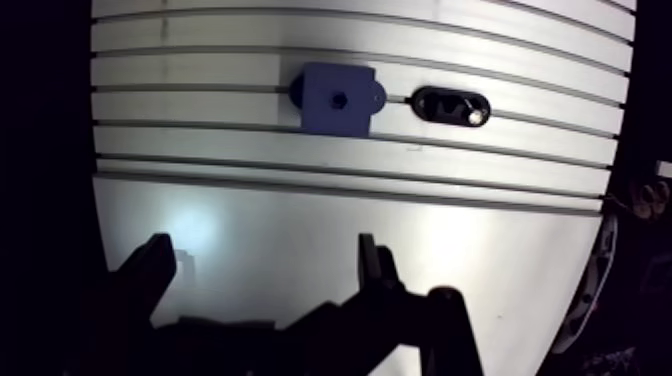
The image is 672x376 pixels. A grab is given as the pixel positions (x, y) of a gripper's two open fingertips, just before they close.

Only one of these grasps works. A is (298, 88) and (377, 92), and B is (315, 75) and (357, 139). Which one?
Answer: A

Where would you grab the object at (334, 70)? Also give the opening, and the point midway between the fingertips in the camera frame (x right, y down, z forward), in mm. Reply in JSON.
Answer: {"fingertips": [[298, 94], [377, 101]], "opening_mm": 90, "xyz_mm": [7, -113, 423]}

